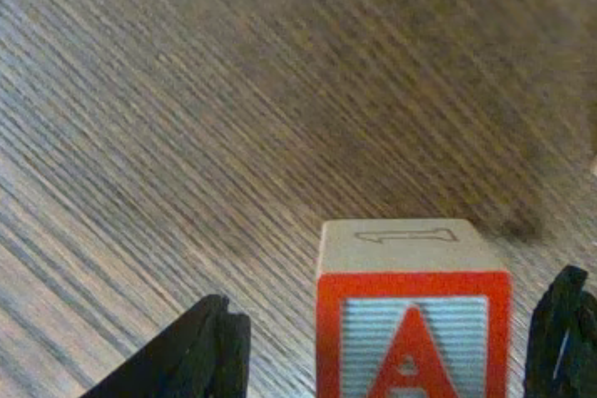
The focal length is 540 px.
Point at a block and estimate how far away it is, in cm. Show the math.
Location: (412, 273)
Endpoints: (316, 325), (509, 325)
Span in the image = 509 - 316 = 193 px
Actual span ≈ 2.7 cm
Distance from the camera = focal length × actual span / span in the image = 540 × 2.7 / 193 = 7.6 cm
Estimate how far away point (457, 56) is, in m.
0.112
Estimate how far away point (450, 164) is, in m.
0.114
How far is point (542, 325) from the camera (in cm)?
9.0
